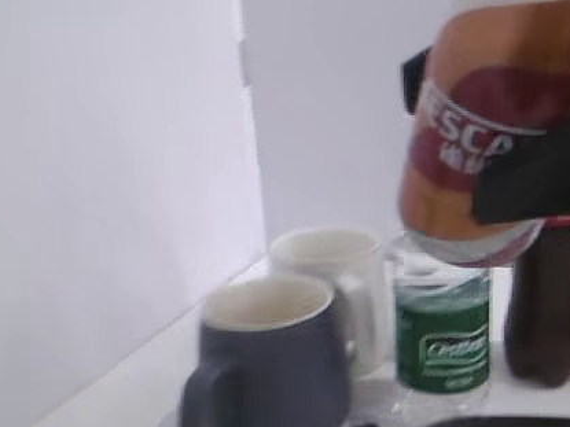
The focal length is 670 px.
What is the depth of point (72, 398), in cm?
47.3
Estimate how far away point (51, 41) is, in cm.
44.7
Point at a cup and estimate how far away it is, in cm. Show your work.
Location: (267, 394)
Edge pixels: (189, 380), (344, 358)
Size in the image = √((344 - 189)² + (380 - 358)²) = 157 px
True size ≈ 9.3 cm
Distance from the camera = focal length · true size / size in the image = 670 · 9.3 / 157 = 39.7 cm
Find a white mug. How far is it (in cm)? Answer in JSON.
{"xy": [346, 257], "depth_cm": 50.1}
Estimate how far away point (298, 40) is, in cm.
67.1
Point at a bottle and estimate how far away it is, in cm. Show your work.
Location: (441, 298)
Edge pixels: (396, 331), (490, 328)
Size in the image = √((490 - 396)² + (331 - 328)²) = 94 px
True size ≈ 5.5 cm
Distance from the camera = focal length · true size / size in the image = 670 · 5.5 / 94 = 39.2 cm
